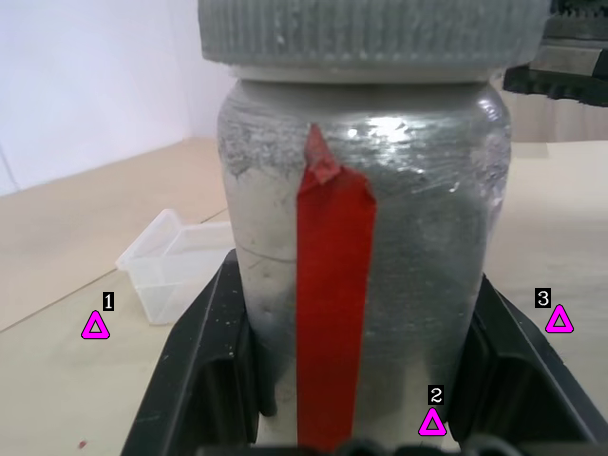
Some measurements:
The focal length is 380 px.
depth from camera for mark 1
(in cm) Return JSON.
{"answer_cm": 23.5}
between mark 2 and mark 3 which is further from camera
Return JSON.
{"answer": "mark 3"}
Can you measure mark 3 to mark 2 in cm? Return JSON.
{"answer_cm": 17.1}
